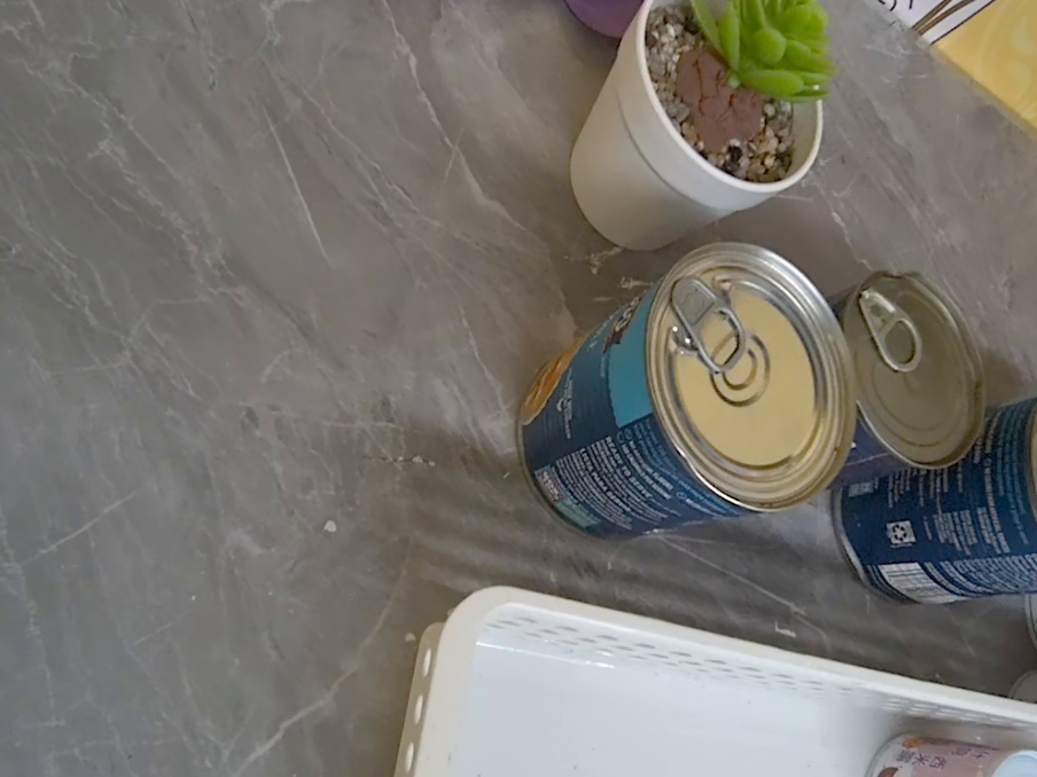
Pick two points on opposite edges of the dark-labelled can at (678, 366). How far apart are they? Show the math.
Actual size ≈ 7.5 cm
Edge pixels: (664, 278), (704, 519)
Apparent size = sqrt((704 - 664)^2 + (519 - 278)^2) = 244 px
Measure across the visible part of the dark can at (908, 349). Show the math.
Actual size ≈ 7.2 cm
Edge pixels: (907, 273), (911, 466)
Apparent size = sqrt((911 - 907)^2 + (466 - 273)^2) = 193 px
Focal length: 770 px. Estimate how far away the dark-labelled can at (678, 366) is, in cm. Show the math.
Distance = focal length * actual size / apparent size = 770 * 7.5 / 244 = 23.7 cm
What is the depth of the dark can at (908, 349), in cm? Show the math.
Distance = focal length * actual size / apparent size = 770 * 7.2 / 193 = 28.7 cm
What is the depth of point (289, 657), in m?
0.276
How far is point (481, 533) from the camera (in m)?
0.317
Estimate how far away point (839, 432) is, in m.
0.265
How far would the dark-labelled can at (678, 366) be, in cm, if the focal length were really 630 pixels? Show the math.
Distance = focal length * actual size / apparent size = 630 * 7.5 / 244 = 19.4 cm
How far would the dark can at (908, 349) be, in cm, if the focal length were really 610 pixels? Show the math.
Distance = focal length * actual size / apparent size = 610 * 7.2 / 193 = 22.8 cm
